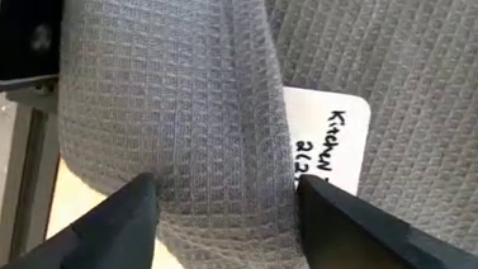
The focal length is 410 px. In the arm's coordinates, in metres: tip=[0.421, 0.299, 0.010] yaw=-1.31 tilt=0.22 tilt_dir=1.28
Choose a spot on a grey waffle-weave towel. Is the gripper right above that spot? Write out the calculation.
Grey waffle-weave towel: pixel (420, 4)
Spot straight below the gripper: (239, 198)
Gap right in the image ≈ 0.050 m
Gap up in the image ≈ 0.051 m
Image right, in the arm's axes = (cos(yaw), sin(yaw)) = (cos(-1.31), sin(-1.31)) = (0.258, -0.966)
Image up, in the arm's axes = (-sin(yaw), cos(yaw)) = (0.966, 0.258)
Move = gap right × image right + gap up × image up = 0.050 × (0.258, -0.966) + 0.051 × (0.966, 0.258) = (0.062, -0.035) m
New position = tip + move = (0.421, 0.299) + (0.062, -0.035) = (0.483, 0.264) m
Distance to move = √(0.062² + (-0.035)²) = 0.071 m
Lined up (within 0.02 m)? 0.071 ≥ 0.02, so no
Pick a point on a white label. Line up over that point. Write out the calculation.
White label: pixel (326, 116)
Spot straight below the gripper: (239, 198)
Gap right in the image ≈ 0.023 m
Gap up in the image ≈ 0.018 m
Image right, in the arm's axes = (cos(yaw), sin(yaw)) = (cos(-1.31), sin(-1.31)) = (0.258, -0.966)
Image up, in the arm's axes = (-sin(yaw), cos(yaw)) = (0.966, 0.258)
Move = gap right × image right + gap up × image up = 0.023 × (0.258, -0.966) + 0.018 × (0.966, 0.258) = (0.023, -0.018) m
New position = tip + move = (0.421, 0.299) + (0.023, -0.018) = (0.444, 0.281) m
Distance to move = √(0.023² + (-0.018)²) = 0.029 m
Lined up to begin with (within 0.02 m)? 0.029 ≥ 0.02, so no
